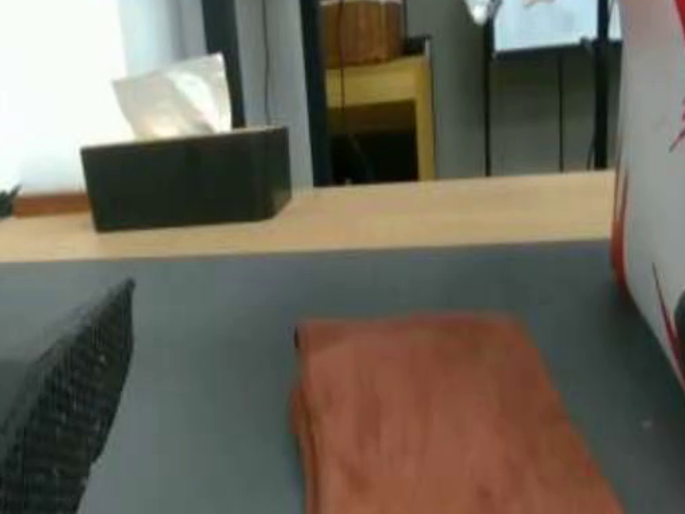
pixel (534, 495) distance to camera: 21.8 cm
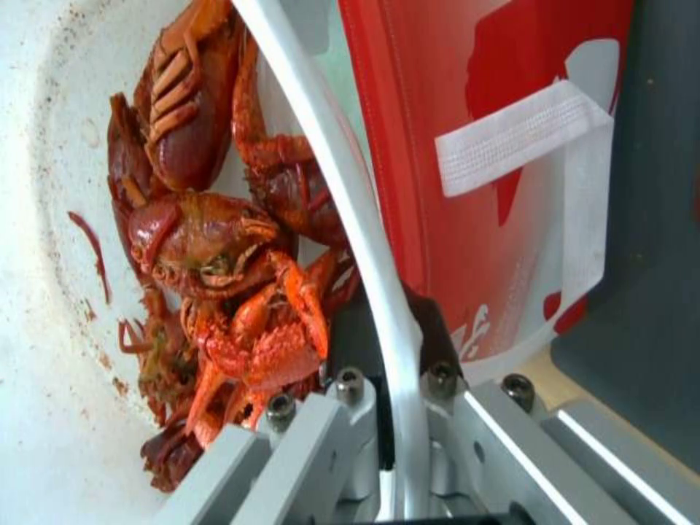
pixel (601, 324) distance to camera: 40.1 cm
